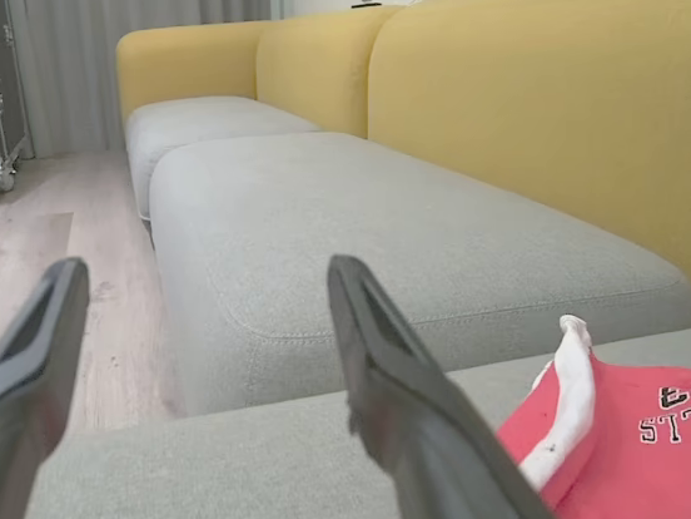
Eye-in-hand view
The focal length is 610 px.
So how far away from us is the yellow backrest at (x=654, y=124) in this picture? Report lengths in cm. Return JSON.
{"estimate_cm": 86.4}
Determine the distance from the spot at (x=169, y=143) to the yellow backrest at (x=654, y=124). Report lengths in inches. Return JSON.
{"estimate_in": 44.2}
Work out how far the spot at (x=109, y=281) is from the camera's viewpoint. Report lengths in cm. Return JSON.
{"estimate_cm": 152.6}
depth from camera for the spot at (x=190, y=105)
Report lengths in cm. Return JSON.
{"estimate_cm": 231.8}
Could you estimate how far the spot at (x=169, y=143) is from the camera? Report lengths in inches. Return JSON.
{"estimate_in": 62.3}
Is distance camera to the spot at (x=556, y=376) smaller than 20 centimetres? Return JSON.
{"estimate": false}
